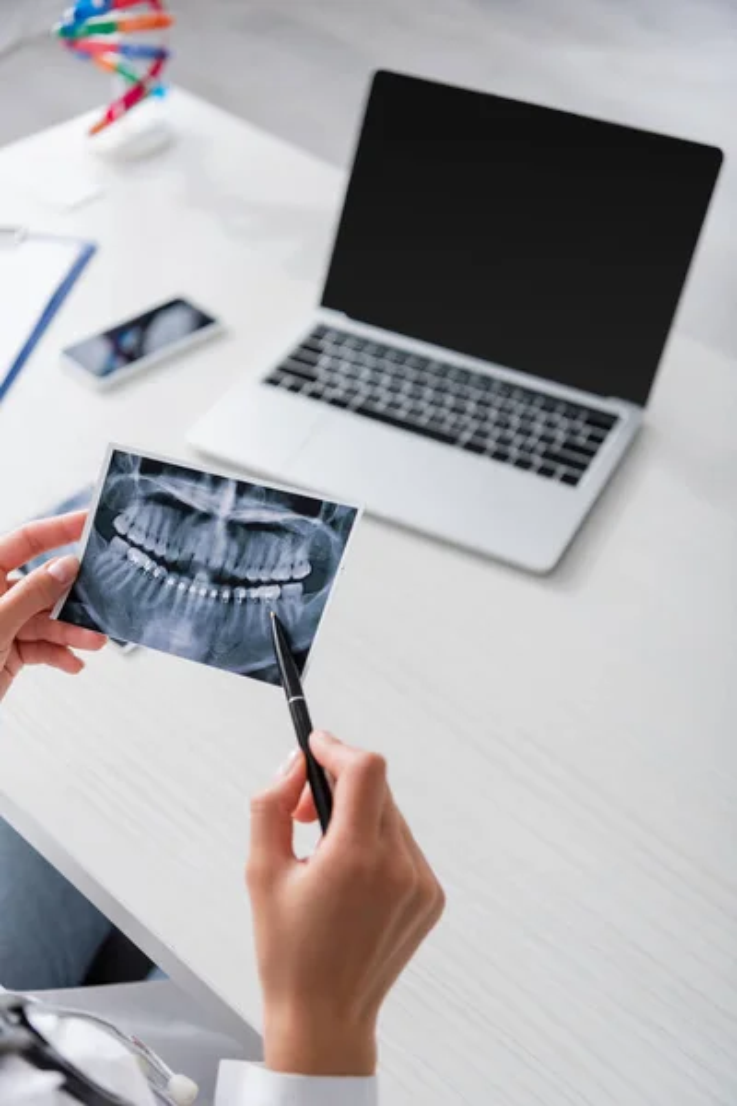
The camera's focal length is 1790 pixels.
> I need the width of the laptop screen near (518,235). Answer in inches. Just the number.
10.3
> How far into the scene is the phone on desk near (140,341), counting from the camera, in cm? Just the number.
142.9
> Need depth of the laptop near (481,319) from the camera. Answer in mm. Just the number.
1389
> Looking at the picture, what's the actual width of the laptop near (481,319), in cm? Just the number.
27.4
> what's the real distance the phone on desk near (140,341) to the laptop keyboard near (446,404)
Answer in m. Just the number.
0.254
